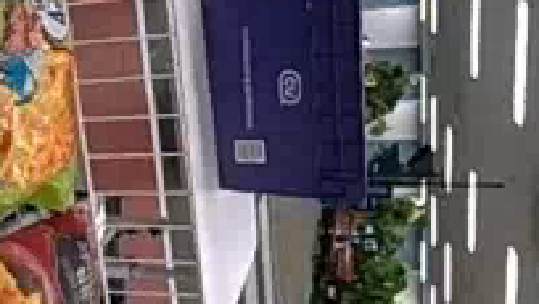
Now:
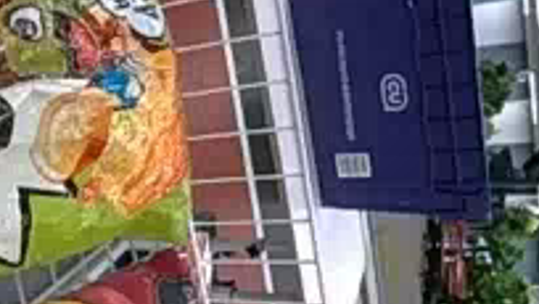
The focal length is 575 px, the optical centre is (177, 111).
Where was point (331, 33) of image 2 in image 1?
[238, 27]
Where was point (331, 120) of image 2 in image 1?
[233, 108]
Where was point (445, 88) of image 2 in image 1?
[333, 86]
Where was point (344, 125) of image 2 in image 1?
[244, 114]
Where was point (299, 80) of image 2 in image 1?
[205, 69]
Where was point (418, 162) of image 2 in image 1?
[307, 151]
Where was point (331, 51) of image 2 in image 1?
[236, 45]
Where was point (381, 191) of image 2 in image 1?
[274, 176]
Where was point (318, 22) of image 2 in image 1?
[226, 16]
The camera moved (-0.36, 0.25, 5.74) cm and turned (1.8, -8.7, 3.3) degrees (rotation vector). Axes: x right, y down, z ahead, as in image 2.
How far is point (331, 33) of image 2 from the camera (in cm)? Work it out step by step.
In image 1: (238, 27)
Lens distortion: small
With the camera's turn undone = (238, 27) rotated by (-1.8, 8.7, -3.3) degrees = (323, 37)
Parallax in x = 323 - 331 = -8 px, too small to triangulate
Estimated depth ~ 113.4 cm
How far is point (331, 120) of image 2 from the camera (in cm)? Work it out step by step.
In image 1: (233, 108)
Lens distortion: small
With the camera's turn undone = (233, 108) rotated by (-1.8, 8.7, -3.3) degrees = (323, 120)
Parallax in x = 323 - 331 = -8 px, too small to triangulate
Estimated depth ~ 118.5 cm
